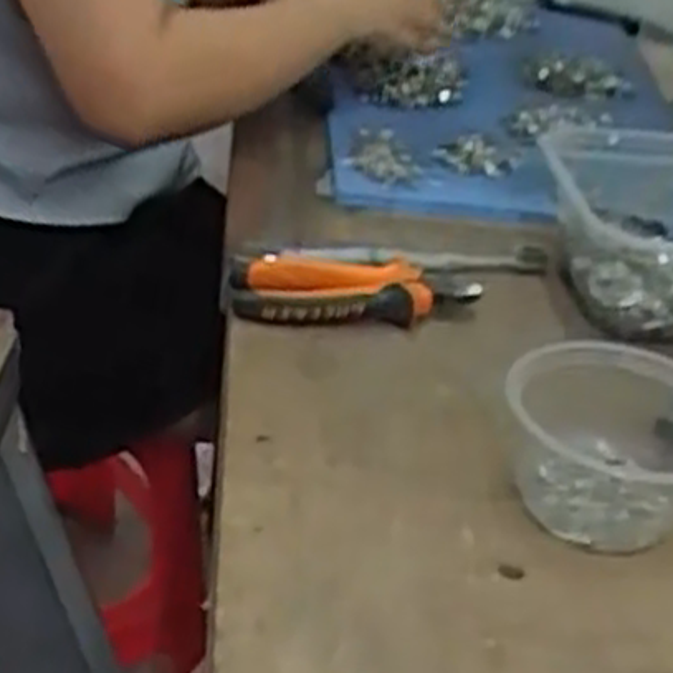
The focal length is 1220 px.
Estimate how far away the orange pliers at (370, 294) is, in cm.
75.2
